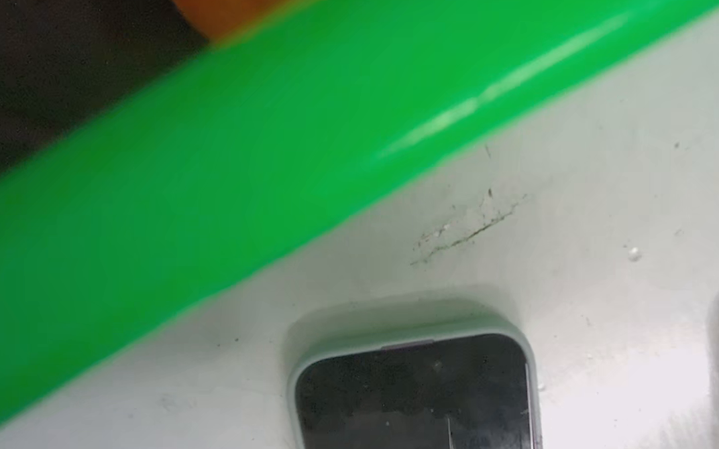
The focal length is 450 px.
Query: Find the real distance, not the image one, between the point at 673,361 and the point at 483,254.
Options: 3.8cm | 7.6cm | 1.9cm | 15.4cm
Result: 7.6cm
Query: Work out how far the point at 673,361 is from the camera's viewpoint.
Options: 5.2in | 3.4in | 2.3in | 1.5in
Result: 5.2in
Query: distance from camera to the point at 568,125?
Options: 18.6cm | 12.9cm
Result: 12.9cm
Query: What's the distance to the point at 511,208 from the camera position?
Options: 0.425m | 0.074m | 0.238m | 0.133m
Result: 0.133m
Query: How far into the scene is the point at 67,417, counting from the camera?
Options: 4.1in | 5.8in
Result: 5.8in
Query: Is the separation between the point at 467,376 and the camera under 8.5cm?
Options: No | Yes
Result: No
